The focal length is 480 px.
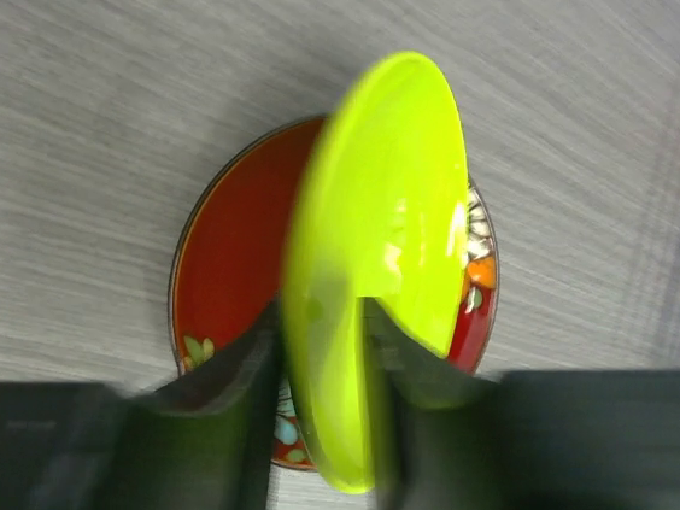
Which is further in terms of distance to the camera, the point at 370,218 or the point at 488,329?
the point at 488,329

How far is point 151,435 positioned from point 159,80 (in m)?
0.168

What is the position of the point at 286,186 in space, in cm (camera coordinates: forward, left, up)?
(19.0, 2.2, 2.8)

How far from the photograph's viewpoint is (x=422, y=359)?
95mm

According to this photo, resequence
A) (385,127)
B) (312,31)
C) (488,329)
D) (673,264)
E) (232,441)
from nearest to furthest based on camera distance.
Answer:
1. (232,441)
2. (385,127)
3. (312,31)
4. (488,329)
5. (673,264)

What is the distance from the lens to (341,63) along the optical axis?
211mm

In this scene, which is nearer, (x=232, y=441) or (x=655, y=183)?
(x=232, y=441)

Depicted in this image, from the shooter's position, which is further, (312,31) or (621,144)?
(621,144)

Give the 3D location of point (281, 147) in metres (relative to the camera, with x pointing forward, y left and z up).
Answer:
(0.187, 0.023, 0.043)

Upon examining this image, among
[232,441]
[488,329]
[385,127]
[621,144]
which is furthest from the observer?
[621,144]

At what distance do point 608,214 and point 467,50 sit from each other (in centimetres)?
14.3

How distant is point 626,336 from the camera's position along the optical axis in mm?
317

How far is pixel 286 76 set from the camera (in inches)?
7.92

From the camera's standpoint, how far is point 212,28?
18.6cm

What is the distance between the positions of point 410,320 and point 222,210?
88mm

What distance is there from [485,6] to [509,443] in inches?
9.99

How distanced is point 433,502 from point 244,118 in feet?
0.552

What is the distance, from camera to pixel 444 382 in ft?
0.269

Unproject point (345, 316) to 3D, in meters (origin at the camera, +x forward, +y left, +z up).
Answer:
(0.156, -0.002, -0.020)

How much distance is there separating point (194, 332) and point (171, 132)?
3.10 inches

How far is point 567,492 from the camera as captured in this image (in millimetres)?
32

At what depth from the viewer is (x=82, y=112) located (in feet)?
0.561

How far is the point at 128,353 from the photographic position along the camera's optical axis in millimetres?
187
